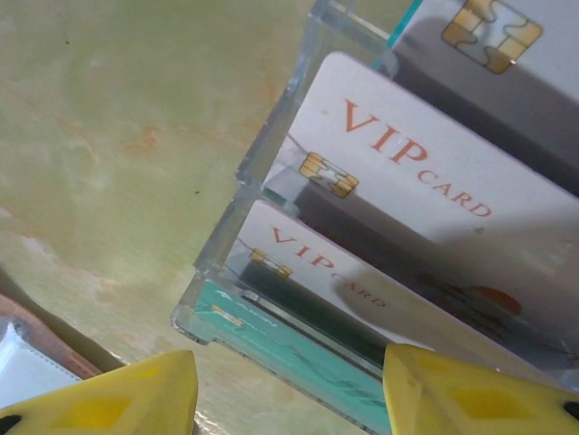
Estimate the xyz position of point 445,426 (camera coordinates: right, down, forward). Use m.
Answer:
(0.023, 0.031, 0.061)

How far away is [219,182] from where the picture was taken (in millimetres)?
150

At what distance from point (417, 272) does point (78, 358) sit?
0.420 ft

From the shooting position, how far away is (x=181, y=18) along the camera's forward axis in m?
0.147

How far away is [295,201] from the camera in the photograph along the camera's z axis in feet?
0.266

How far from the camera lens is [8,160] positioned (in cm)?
14.8

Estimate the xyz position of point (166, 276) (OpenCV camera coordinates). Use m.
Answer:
(-0.046, 0.022, 0.152)

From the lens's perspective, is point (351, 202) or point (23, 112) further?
point (23, 112)

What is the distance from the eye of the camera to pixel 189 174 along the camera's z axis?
0.150 metres

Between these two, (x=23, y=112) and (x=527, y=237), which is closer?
(x=527, y=237)

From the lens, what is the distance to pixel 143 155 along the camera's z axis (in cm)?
14.9

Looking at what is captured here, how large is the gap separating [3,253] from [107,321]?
1.85 inches

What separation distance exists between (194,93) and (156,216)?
0.157 ft

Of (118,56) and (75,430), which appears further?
(118,56)

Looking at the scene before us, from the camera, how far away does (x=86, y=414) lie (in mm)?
72

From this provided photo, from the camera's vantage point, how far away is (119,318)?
0.152m

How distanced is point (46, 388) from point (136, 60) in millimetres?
124
